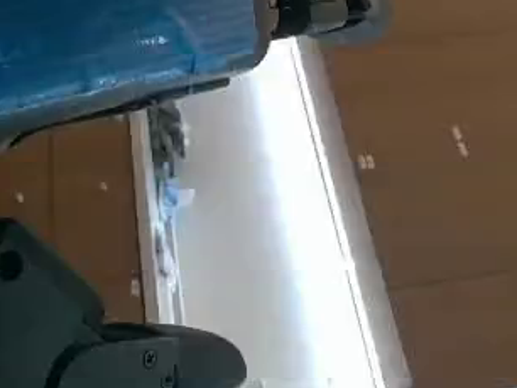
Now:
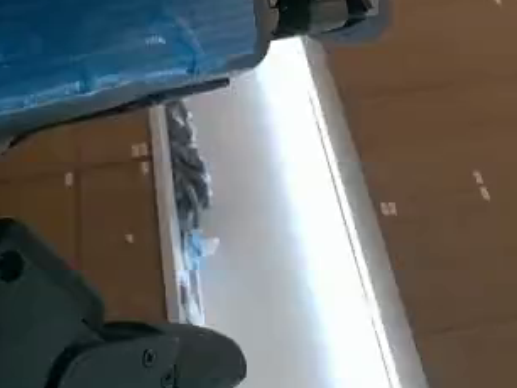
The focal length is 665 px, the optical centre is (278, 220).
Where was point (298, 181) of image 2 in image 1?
[276, 132]
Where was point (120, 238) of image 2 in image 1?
[94, 187]
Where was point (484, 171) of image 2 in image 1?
[463, 126]
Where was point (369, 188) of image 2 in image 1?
[346, 136]
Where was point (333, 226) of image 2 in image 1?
[310, 179]
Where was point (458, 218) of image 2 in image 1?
[436, 174]
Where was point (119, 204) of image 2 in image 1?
[93, 152]
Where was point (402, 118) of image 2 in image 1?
[383, 71]
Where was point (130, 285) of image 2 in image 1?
[104, 235]
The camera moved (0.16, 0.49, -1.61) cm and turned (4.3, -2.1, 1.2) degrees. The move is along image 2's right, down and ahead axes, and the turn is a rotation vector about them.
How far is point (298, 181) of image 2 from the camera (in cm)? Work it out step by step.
Same point in image 1: (276, 132)
Lens distortion: small
Corrected for the turn = (276, 132) rotated by (-4.3, 2.1, -1.2) degrees = (299, 182)
Disparity in x = 299 - 298 = 1 px, too small to triangulate
Depth by eye ≈ 238.2 cm
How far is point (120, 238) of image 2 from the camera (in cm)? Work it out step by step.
Same point in image 1: (94, 187)
Lens distortion: small
Corrected for the turn = (94, 187) rotated by (-4.3, 2.1, -1.2) degrees = (120, 241)
Disparity in y = 241 - 238 = 3 px, too small to triangulate
Depth by eye ≈ 202.2 cm
